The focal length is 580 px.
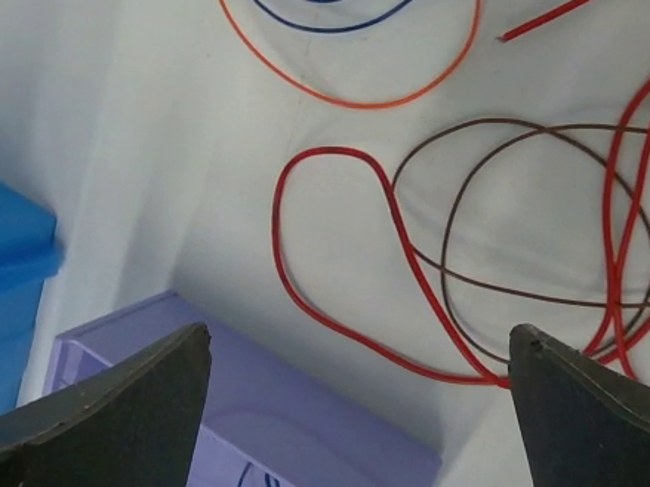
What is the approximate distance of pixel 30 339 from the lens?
0.360 metres

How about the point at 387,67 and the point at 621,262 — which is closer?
the point at 621,262

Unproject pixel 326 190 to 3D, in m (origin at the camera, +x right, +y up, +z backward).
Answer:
(0.001, 0.024, -0.266)

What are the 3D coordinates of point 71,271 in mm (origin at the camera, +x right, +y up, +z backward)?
(-144, -16, -339)

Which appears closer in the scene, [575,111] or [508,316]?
[575,111]

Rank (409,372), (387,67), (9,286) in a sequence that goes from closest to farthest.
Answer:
(387,67) < (409,372) < (9,286)

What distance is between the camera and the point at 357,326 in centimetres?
27.4

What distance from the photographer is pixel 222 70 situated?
275mm

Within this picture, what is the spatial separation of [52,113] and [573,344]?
0.939 feet

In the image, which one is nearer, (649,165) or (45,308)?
(649,165)

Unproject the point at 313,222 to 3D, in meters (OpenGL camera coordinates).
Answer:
(-0.005, 0.009, -0.272)

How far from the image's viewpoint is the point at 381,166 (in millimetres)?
253

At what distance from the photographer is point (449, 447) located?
0.877ft

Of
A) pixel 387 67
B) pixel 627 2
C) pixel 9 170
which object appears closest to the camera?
pixel 627 2

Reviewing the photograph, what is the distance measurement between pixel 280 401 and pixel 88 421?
0.182m

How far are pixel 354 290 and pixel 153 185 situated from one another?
11.9 centimetres

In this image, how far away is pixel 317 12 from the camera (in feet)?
0.825

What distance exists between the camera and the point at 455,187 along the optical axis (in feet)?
0.796

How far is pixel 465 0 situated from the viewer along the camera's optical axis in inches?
8.92

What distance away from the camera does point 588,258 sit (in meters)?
0.227

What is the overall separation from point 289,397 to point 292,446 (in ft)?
0.106

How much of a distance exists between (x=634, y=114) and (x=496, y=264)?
0.078 meters

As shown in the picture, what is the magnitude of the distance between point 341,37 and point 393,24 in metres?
0.023
